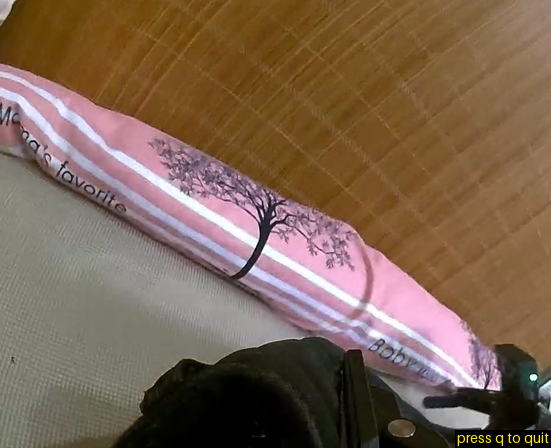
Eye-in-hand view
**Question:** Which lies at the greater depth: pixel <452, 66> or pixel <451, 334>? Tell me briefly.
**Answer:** It's pixel <451, 334>.

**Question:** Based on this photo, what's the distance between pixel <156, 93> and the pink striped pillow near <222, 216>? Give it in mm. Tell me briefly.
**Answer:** 227 mm

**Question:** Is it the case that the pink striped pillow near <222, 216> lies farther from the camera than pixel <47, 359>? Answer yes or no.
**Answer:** Yes

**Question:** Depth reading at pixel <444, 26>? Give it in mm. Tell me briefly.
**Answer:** Maybe 370 mm.

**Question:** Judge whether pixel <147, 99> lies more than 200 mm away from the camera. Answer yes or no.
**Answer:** Yes

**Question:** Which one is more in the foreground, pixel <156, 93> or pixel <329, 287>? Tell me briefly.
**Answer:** It looks like pixel <329, 287> is nearer.

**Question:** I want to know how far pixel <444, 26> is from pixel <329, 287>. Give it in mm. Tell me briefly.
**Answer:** Roughly 363 mm in a straight line.

